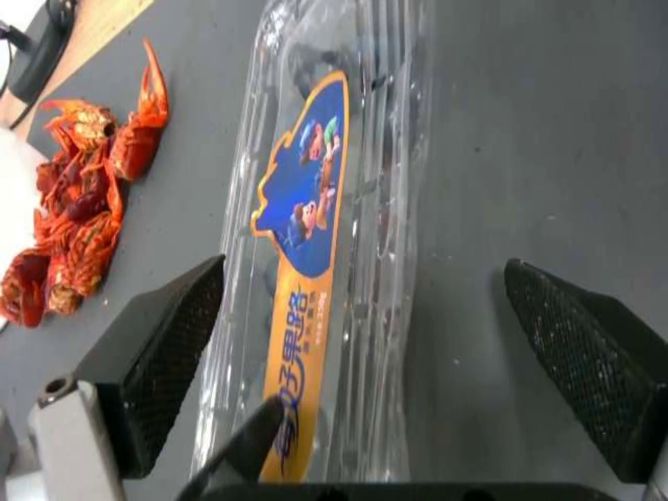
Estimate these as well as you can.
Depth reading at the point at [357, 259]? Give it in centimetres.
16.1
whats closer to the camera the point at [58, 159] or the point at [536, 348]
point at [536, 348]
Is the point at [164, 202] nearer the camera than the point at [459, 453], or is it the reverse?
point at [459, 453]
